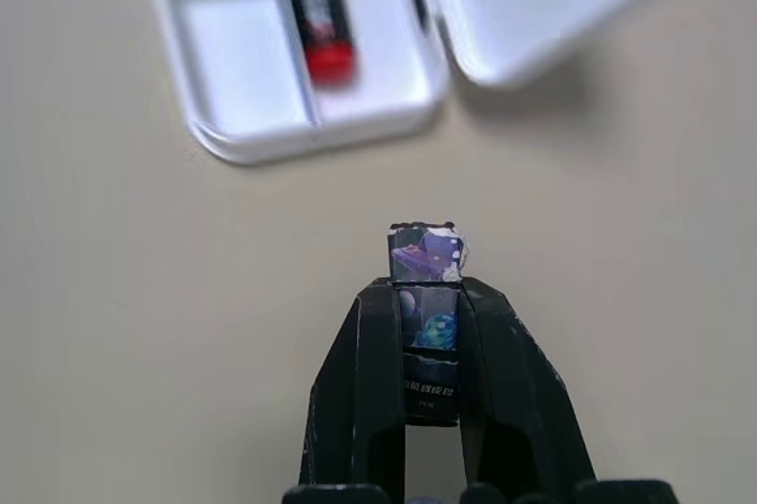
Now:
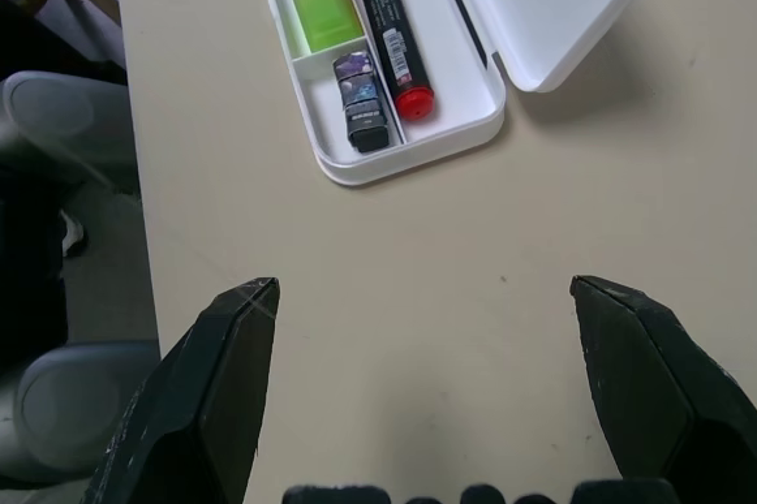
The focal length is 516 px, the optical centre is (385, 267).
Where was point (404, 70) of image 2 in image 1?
[325, 19]
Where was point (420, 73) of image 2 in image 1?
[339, 21]
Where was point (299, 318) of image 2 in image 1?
[153, 341]
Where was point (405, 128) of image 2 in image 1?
[314, 94]
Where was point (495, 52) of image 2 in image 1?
[441, 18]
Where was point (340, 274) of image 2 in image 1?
[215, 284]
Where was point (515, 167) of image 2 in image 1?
[442, 167]
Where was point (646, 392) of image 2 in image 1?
on the gripper
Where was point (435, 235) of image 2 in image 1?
[342, 242]
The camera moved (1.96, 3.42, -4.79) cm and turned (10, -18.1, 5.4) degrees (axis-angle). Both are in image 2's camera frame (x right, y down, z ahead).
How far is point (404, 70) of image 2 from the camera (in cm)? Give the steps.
Same point in image 1: (325, 19)
Lens distortion: small
Corrected for the turn = (325, 19) rotated by (-10, 18.1, -5.4) degrees = (470, 120)
Disparity in x = 470 − 404 = 66 px
Pixels from centre = 470 − 385 = 85 px
Depth = (focal length × move right − pixels from centre × move ahead) ÷ disparity = (516 × 1.96 − 85 × (-4.79)) ÷ 66 = (1011.36 − (-407.15)) ÷ 66 = 1418.51 ÷ 66 = 21.5 cm
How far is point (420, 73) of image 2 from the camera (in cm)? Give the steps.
Same point in image 1: (339, 21)
Lens distortion: small
Corrected for the turn = (339, 21) rotated by (-10, 18.1, -5.4) degrees = (484, 119)
Disparity in x = 484 − 420 = 64 px
Pixels from centre = 484 − 385 = 99 px
Depth = (focal length × move right − pixels from centre × move ahead) ÷ disparity = (516 × 1.96 − 99 × (-4.79)) ÷ 64 = (1011.36 − (-474.21)) ÷ 64 = 1485.57 ÷ 64 = 23.2 cm
